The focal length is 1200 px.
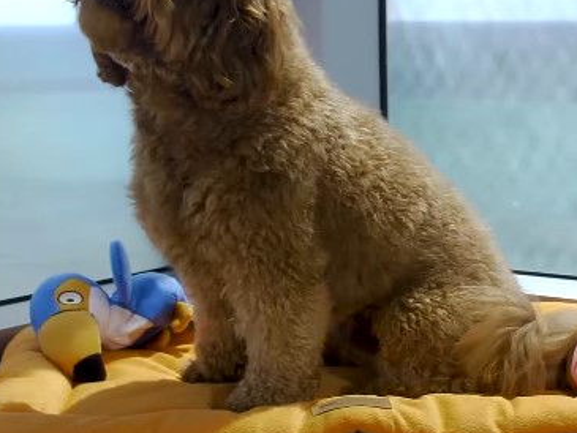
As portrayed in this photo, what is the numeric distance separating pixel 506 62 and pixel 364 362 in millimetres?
1223

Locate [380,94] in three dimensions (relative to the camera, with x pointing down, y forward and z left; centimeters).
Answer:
(-36, 356, -27)

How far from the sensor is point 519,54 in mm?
3290

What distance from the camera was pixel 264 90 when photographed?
7.14 ft

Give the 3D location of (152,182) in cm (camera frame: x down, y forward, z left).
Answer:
(-6, 228, 26)

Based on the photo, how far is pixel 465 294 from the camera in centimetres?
225

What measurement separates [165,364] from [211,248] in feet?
1.73

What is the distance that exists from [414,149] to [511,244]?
992mm

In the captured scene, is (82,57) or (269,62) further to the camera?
(82,57)

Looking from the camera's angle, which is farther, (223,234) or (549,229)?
(549,229)

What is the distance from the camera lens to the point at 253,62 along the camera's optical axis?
2.16 meters

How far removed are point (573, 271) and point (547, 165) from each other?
30 centimetres

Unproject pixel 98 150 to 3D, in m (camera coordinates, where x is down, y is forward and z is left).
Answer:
(-0.19, 3.49, 0.55)

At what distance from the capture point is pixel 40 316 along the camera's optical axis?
104 inches

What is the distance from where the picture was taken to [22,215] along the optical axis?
3.27 meters

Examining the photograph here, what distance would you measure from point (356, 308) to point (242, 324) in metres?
0.23

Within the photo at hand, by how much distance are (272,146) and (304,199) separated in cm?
11

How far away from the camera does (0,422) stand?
2.10 meters

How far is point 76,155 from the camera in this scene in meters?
3.43

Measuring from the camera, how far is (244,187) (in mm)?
2186

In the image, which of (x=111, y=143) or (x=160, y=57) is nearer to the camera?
(x=160, y=57)
